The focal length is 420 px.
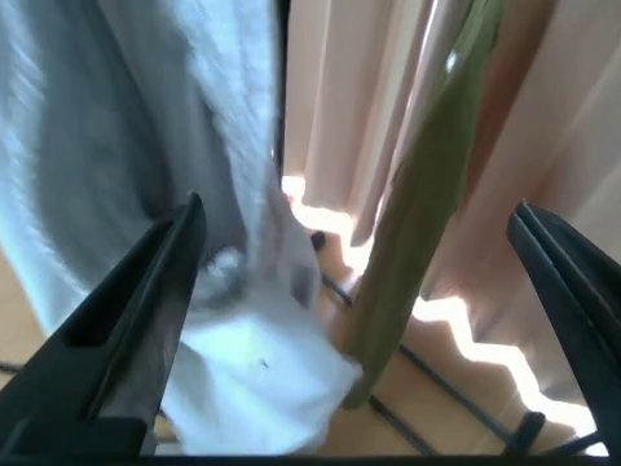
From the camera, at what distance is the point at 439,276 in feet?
3.56

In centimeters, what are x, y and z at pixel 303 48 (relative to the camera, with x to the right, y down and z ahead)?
(-1.5, -37.1, 85.9)

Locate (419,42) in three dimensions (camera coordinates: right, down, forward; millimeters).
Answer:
(181, -318, 704)

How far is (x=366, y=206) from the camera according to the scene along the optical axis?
109.4 cm

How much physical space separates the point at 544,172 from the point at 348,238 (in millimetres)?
578

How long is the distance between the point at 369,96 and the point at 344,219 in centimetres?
39.3

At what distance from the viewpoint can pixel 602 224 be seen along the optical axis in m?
0.69

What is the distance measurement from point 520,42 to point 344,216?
2.130 ft

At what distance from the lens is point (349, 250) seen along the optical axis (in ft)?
3.92

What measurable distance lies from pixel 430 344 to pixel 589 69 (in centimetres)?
72.7

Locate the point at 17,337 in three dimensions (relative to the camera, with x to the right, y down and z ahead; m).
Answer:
(-0.746, 0.265, 1.111)

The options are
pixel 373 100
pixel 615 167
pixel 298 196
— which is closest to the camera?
pixel 615 167

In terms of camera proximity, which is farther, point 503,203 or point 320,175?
point 320,175

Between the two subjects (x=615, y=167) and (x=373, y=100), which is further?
(x=373, y=100)

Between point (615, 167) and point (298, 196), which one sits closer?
point (615, 167)

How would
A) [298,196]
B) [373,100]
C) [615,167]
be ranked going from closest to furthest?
[615,167] < [373,100] < [298,196]

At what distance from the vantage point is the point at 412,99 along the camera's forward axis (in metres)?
0.79

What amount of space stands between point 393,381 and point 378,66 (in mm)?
710

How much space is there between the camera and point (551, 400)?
989 mm

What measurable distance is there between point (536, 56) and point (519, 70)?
0.03 metres

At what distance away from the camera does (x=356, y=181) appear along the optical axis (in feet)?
3.48

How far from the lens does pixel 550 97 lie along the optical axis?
618mm

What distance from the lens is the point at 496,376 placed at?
104.5 cm
